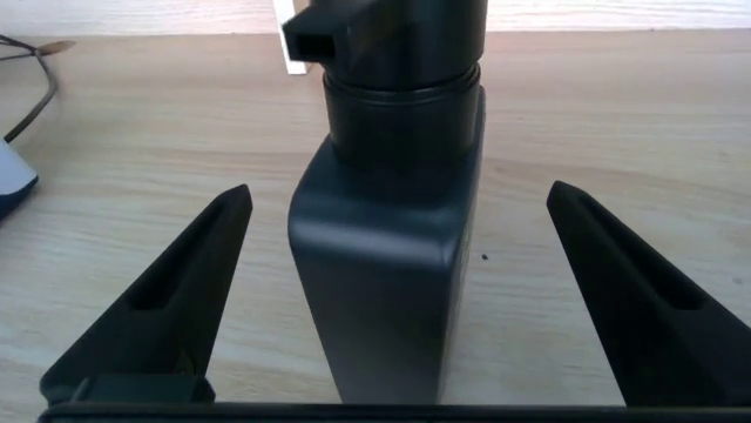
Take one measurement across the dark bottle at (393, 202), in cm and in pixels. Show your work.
Real size ≈ 3.7 cm
Endpoints: (291, 202), (473, 202)
Size in pixels = 473 - 291 = 182 px
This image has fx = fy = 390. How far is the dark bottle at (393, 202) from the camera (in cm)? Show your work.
Distance from the camera = focal length × real size / size in pixels = 390 × 3.7 / 182 = 7.9 cm
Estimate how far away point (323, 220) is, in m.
0.077
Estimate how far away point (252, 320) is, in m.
0.181
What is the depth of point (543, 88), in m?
0.305
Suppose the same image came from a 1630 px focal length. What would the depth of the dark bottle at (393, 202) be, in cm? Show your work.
Distance from the camera = focal length × real size / size in pixels = 1630 × 3.7 / 182 = 33.1 cm
